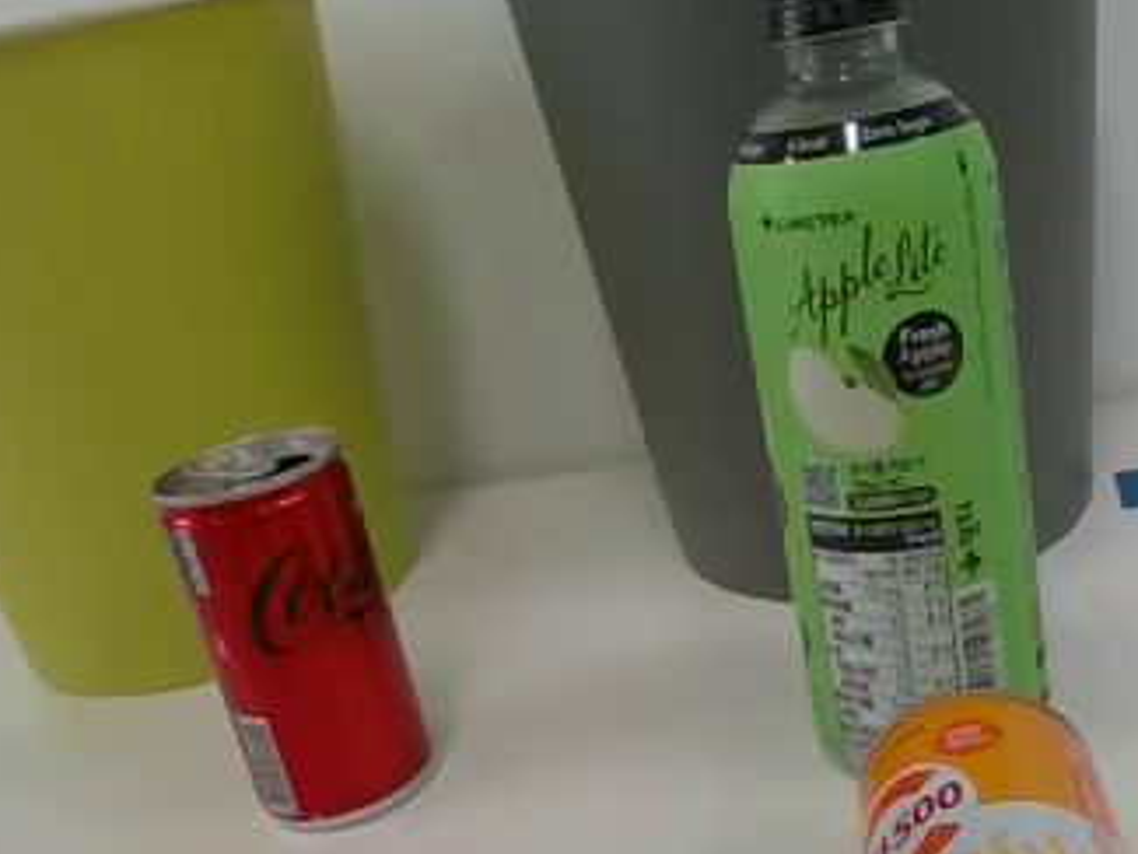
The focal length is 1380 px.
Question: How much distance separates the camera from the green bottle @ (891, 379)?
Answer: 31.1 cm.

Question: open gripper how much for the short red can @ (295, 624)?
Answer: 5.0 cm.

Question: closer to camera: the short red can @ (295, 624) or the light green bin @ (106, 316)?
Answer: The short red can.

